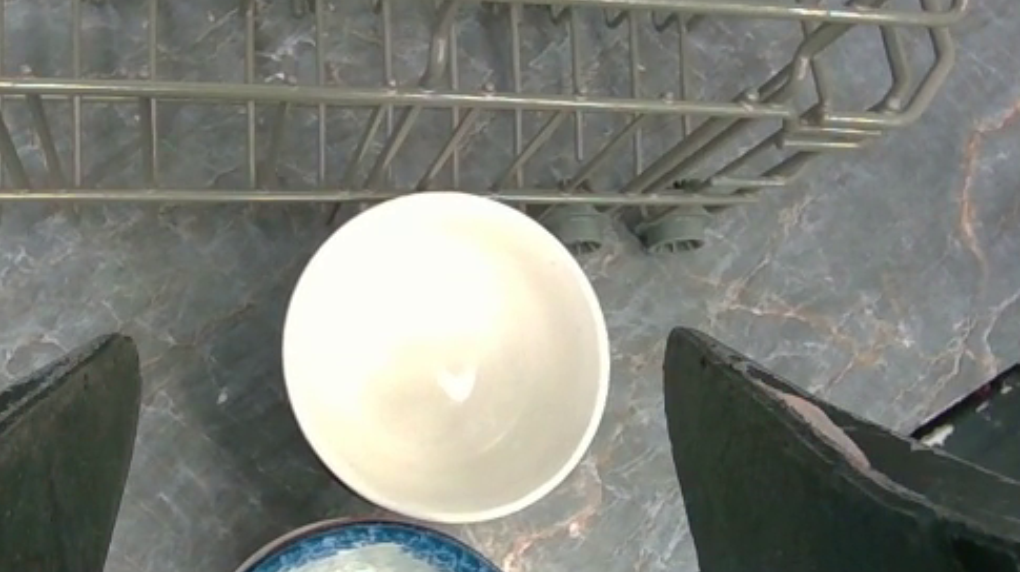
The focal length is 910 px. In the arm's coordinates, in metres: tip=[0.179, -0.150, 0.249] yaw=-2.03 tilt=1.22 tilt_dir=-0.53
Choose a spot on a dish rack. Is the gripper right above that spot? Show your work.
Dish rack: at (169, 5)
Spot straight below the gripper: (287, 473)
Offset right in the image ≈ -0.064 m
Offset up in the image ≈ 0.213 m
Image right, in the arm's axes = (cos(yaw), sin(yaw)) = (cos(-2.03), sin(-2.03)) = (-0.443, -0.896)
Image up, in the arm's axes = (-sin(yaw), cos(yaw)) = (0.896, -0.443)
Move = offset right × image right + offset up × image up = -0.064 × (-0.443, -0.896) + 0.213 × (0.896, -0.443) = (0.219, -0.037) m
Target = tip + move = (0.179, -0.150) + (0.219, -0.037) = (0.398, -0.187) m
Length of the move = √(0.219² + (-0.037)²) = 0.222 m
Lined up (within 0.02 m)? 0.222 ≥ 0.02, so no
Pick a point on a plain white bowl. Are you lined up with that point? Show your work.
Plain white bowl: at (449, 362)
Spot straight below the gripper: (287, 473)
Offset right in the image ≈ 0.060 m
Offset up in the image ≈ 0.041 m
Image right, in the arm's axes = (cos(yaw), sin(yaw)) = (cos(-2.03), sin(-2.03)) = (-0.443, -0.896)
Image up, in the arm's axes = (-sin(yaw), cos(yaw)) = (0.896, -0.443)
Move = offset right × image right + offset up × image up = 0.060 × (-0.443, -0.896) + 0.041 × (0.896, -0.443) = (0.010, -0.072) m
Target = tip + move = (0.179, -0.150) + (0.010, -0.072) = (0.189, -0.222) m
Length of the move = √(0.010² + (-0.072)²) = 0.073 m
Lined up (within 0.02 m)? 0.073 ≥ 0.02, so no
